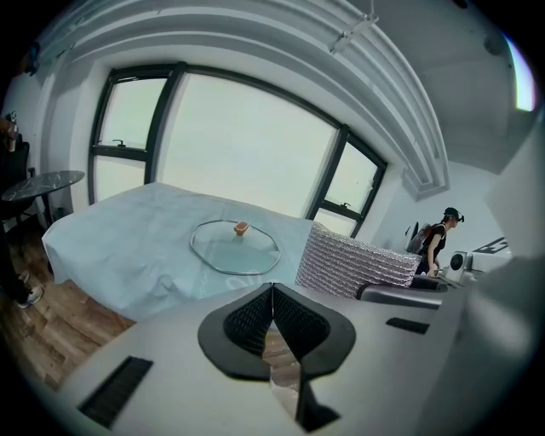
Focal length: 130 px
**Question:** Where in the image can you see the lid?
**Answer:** <236, 250>

